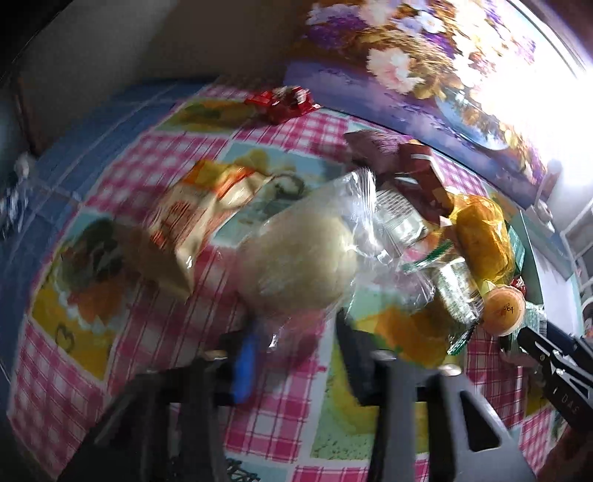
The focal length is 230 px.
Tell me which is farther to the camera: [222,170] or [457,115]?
[457,115]

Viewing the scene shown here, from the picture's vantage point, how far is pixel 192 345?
11.5 cm

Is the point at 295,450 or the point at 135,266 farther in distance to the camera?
the point at 135,266

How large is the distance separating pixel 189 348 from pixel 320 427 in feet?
0.29

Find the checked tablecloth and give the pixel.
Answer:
[267, 419]

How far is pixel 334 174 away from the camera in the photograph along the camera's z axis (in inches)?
8.10

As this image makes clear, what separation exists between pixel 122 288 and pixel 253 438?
0.13 m

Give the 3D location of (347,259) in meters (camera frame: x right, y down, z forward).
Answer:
(0.022, 0.002, 0.094)

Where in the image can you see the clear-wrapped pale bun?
(300, 259)

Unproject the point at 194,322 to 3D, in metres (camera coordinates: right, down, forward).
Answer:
(-0.060, 0.040, 0.122)

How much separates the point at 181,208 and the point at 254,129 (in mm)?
165

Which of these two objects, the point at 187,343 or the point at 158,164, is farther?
the point at 158,164

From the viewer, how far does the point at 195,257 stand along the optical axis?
0.376 ft

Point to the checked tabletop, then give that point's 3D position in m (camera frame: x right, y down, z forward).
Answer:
(166, 352), at (-0.076, 0.057, 0.110)

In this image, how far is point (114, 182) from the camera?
0.17 meters

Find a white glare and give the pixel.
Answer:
[537,92]

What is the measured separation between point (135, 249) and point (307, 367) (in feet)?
0.47

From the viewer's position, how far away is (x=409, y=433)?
0.130ft

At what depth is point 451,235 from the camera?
0.630 feet

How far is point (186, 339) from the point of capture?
116mm

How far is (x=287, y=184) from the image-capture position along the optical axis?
7.47 inches
